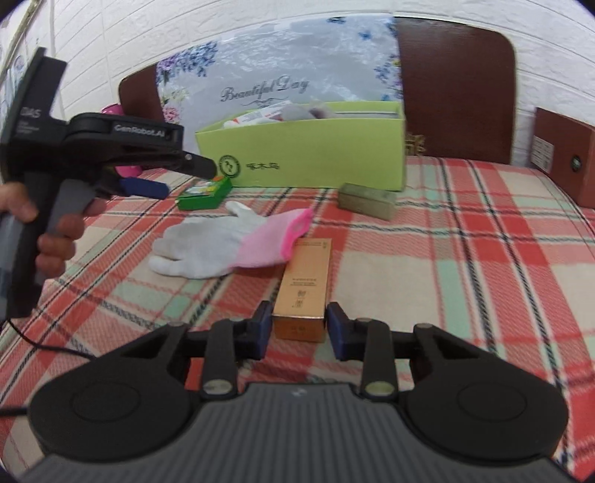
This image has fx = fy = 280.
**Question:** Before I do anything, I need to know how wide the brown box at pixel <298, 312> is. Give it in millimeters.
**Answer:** 26 millimeters

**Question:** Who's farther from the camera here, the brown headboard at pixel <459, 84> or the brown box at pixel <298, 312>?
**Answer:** The brown headboard

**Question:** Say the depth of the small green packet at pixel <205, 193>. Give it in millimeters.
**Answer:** 338 millimeters

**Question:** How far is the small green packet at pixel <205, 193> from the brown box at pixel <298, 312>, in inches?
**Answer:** 10.0 inches

